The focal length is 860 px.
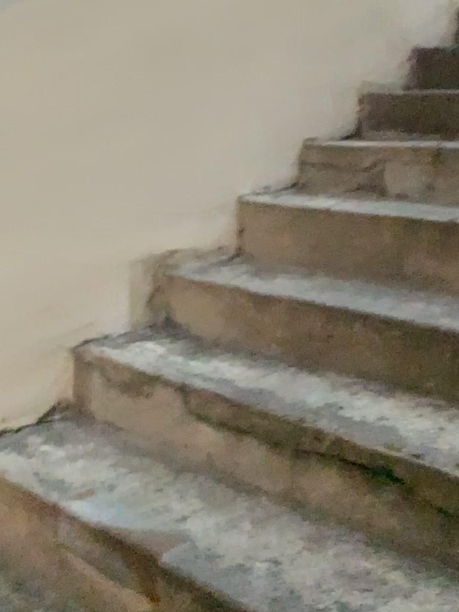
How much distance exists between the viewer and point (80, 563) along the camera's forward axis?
1.54m

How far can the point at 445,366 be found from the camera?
1.66m

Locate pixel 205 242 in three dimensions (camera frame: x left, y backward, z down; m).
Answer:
(0.07, -2.36, -0.18)

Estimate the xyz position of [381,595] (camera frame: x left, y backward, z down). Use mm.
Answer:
(-221, -1295, 418)

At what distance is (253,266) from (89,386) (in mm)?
585

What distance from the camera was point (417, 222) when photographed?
6.87 ft

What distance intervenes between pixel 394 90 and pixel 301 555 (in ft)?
6.37

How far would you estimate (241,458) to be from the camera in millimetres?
1653

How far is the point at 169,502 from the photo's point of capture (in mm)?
1601

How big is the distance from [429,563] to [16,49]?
4.29 feet

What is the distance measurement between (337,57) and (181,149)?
2.57 ft

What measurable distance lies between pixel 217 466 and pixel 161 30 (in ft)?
3.67

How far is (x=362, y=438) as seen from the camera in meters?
1.51

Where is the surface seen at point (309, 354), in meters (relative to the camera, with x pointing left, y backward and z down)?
(-0.17, -1.89, 0.10)

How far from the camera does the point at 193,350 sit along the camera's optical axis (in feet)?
6.70

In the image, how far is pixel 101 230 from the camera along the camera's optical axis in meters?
2.08

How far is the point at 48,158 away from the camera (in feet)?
6.32
